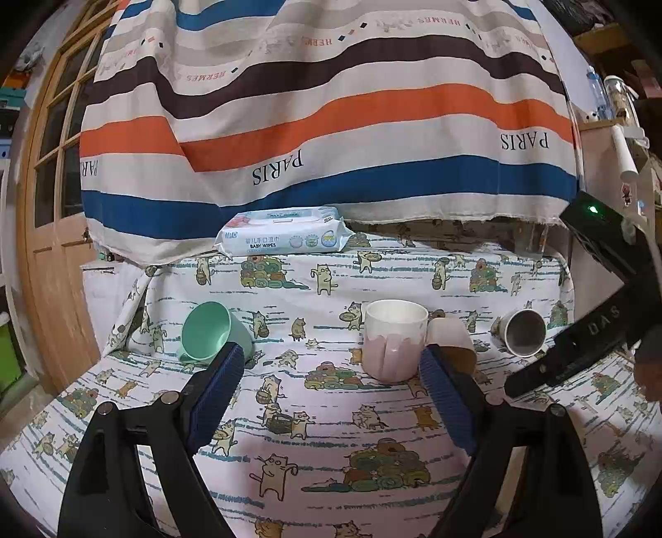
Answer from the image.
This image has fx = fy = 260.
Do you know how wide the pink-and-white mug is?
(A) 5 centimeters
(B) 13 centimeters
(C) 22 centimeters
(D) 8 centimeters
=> D
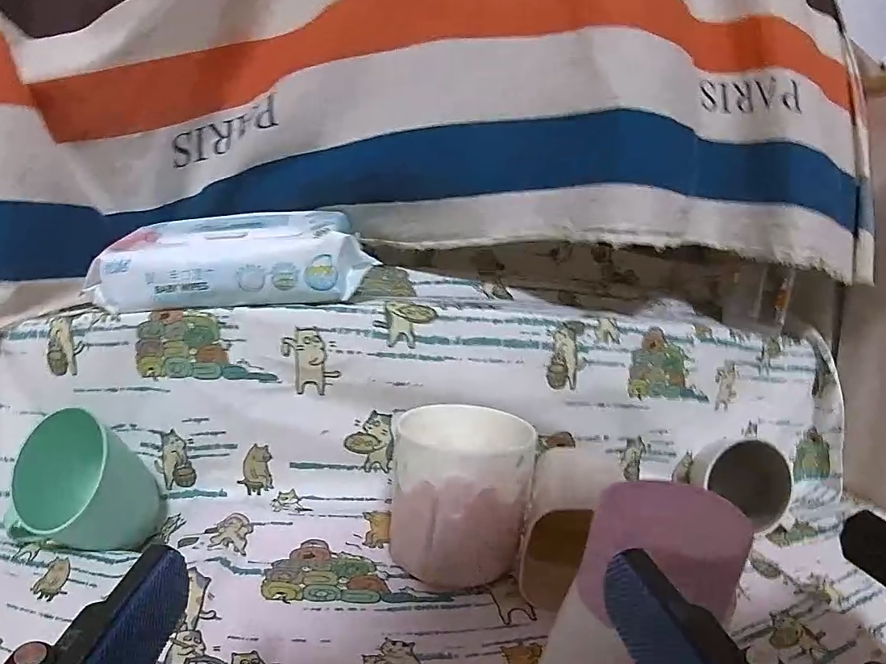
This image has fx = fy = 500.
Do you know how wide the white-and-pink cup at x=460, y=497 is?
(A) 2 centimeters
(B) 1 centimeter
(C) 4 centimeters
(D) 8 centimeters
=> D
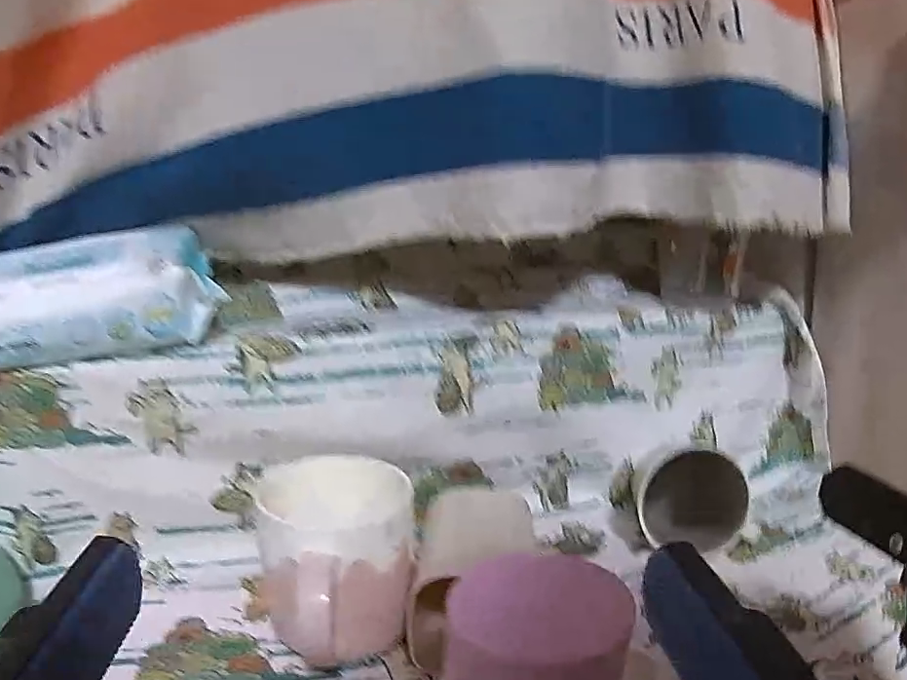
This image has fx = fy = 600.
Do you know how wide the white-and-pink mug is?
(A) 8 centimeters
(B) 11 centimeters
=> A
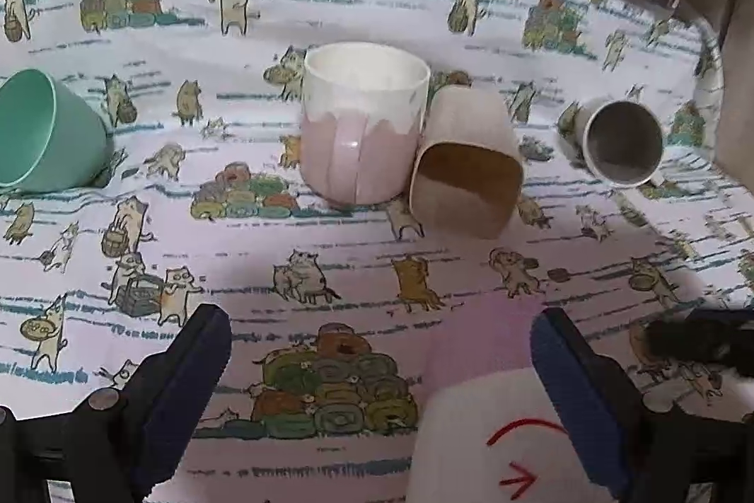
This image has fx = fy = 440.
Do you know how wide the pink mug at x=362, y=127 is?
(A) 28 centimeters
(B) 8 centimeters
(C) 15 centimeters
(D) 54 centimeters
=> B
